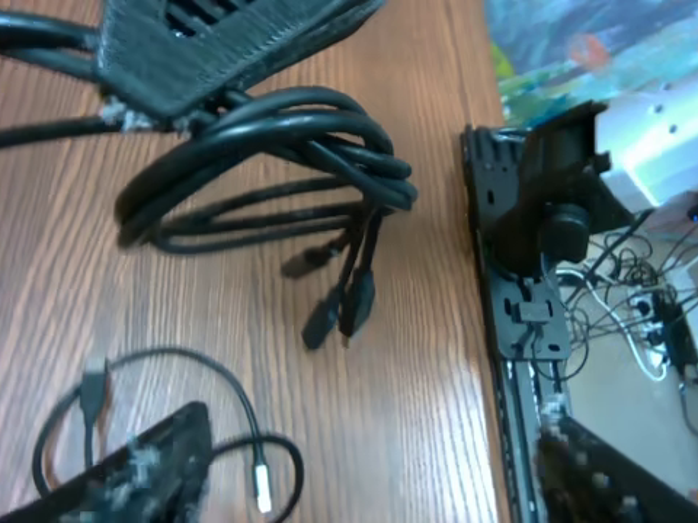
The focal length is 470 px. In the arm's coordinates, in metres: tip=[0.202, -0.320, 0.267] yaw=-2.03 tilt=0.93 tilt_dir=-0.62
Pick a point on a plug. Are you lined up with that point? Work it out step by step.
Plug: pixel (319, 321)
Where the gripper would land if it went straight down: (296, 474)
Offset right in the image ≈ 0.007 m
Offset up in the image ≈ 0.114 m
Image right, in the arm's axes = (cos(yaw), sin(yaw)) = (cos(-2.03), sin(-2.03)) = (-0.443, -0.896)
Image up, in the arm's axes = (-sin(yaw), cos(yaw)) = (0.896, -0.443)
Move = offset right × image right + offset up × image up = 0.007 × (-0.443, -0.896) + 0.114 × (0.896, -0.443) = (0.099, -0.057) m
Target = tip + move = (0.202, -0.320) + (0.099, -0.057) = (0.301, -0.377) m
Distance to move = √(0.099² + (-0.057)²) = 0.114 m
Lined up (within 0.02 m)? 0.114 ≥ 0.02, so no
